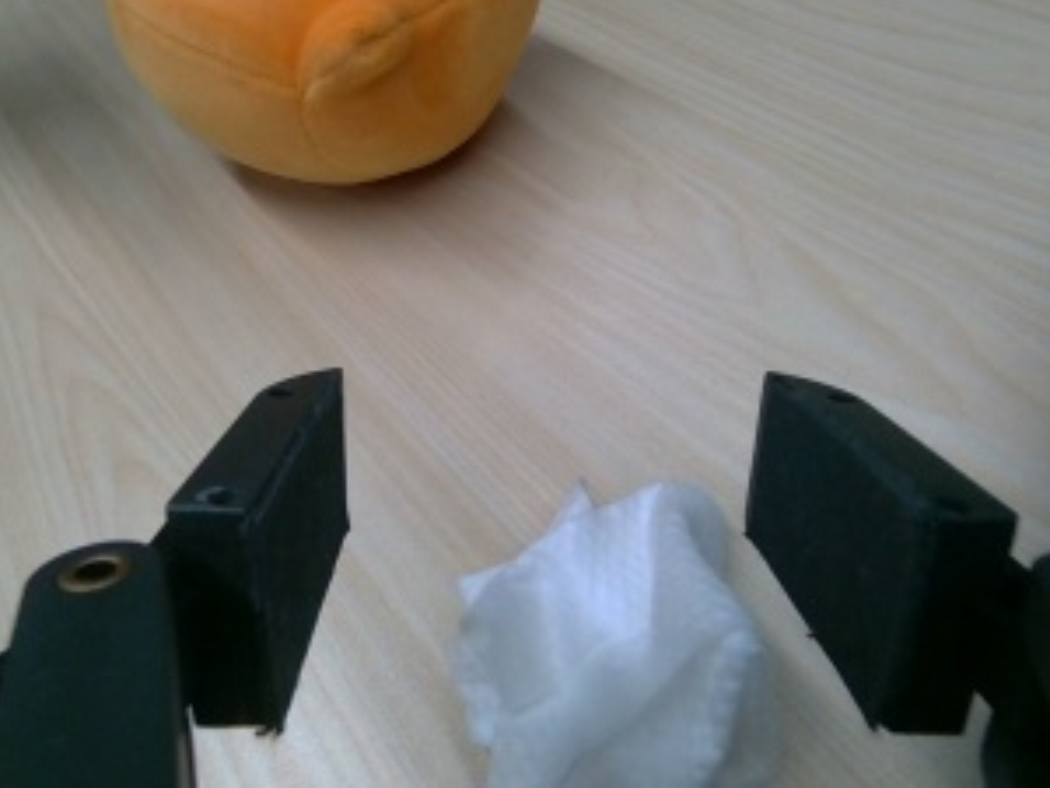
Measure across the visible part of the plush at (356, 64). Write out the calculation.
True span ~ 11.8 cm
Opposite edges: (127, 64), (516, 64)
Span in pixels = 516 - 127 = 389 px
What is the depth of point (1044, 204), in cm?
21.3
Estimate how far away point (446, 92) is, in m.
0.22
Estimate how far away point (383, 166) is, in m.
0.24
